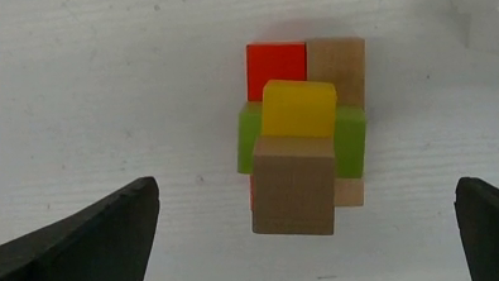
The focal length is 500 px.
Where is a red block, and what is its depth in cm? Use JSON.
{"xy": [269, 61], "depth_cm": 21.2}
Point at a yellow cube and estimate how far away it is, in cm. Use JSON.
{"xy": [297, 106], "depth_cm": 16.8}
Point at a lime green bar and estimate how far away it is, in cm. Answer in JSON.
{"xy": [350, 118], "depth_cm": 19.6}
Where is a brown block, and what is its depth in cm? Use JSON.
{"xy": [336, 61], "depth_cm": 21.3}
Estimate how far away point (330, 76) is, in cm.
21.4
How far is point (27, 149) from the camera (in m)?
0.245
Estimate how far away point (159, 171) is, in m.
0.247
